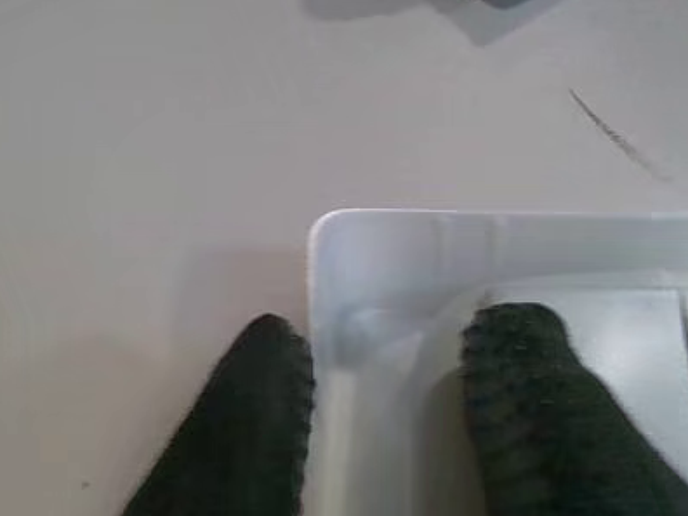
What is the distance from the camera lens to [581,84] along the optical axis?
0.186 metres

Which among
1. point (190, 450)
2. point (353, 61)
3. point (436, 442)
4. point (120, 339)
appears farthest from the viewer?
point (353, 61)

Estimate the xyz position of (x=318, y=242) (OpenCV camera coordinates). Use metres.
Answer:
(-0.004, -0.002, 0.113)

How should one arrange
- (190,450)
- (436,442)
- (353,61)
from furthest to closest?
1. (353,61)
2. (436,442)
3. (190,450)

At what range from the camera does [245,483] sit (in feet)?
0.211

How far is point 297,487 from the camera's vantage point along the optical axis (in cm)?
7.0

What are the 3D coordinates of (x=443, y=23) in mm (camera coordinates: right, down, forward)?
(28, -66, 204)

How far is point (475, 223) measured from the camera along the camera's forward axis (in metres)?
0.115

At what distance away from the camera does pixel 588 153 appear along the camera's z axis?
17.1 centimetres

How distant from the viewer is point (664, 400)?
0.349 ft

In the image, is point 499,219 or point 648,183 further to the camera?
point 648,183

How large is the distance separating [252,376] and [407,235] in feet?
0.147

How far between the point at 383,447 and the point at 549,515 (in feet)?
0.151

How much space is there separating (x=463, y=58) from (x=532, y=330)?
126 millimetres

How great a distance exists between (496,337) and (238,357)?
32 mm

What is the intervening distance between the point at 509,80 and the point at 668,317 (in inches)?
3.68

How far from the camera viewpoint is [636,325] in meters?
0.114

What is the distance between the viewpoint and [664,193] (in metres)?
0.159

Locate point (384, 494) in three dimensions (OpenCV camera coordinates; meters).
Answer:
(0.006, 0.034, 0.101)

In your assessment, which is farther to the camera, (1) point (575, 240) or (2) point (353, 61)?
(2) point (353, 61)

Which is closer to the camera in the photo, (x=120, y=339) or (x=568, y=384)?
(x=568, y=384)

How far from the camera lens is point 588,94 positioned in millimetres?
184
